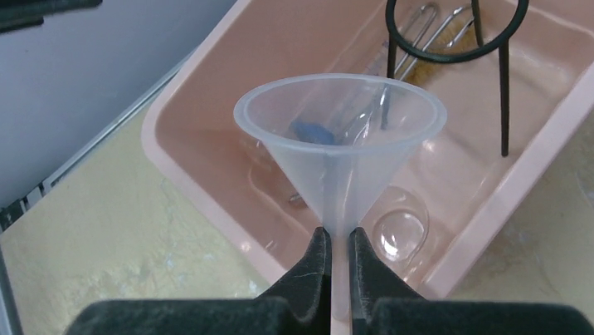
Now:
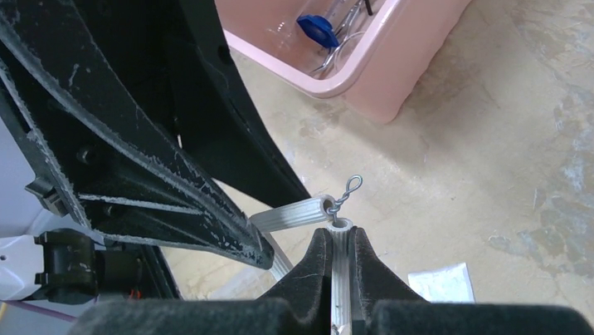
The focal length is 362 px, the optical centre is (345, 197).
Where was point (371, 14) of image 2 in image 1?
[386, 128]
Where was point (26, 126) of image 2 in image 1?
moved
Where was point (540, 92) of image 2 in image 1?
out of view
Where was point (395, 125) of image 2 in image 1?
hidden
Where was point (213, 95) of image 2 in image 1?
out of view
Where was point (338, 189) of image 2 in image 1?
out of view
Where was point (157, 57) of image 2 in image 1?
out of view
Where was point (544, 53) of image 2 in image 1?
out of view
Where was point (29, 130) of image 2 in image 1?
moved
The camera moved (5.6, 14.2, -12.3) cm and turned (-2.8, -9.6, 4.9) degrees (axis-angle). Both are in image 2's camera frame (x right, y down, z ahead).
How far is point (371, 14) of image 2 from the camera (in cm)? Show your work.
Match in image 1: (386, 128)
Lens distortion: small
Without the rotation = (386, 128) rotated by (2.8, 9.6, -4.9) degrees = (443, 101)
Shift in y = 101 - 14 = 87 px
Pixels from centre = 101 - 197 = -96 px
Depth = (focal length × move down - pixels from centre × move ahead) / shift = (362 × 14.2 - (-96) × (-12.3)) / 87 = (5140.4 - 1180.8) / 87 = 3959.6 / 87 = 45.5 cm
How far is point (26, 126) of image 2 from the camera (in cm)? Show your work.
Match in image 1: it moved, so can't triangulate
Depth by eye ≈ 12.5 cm
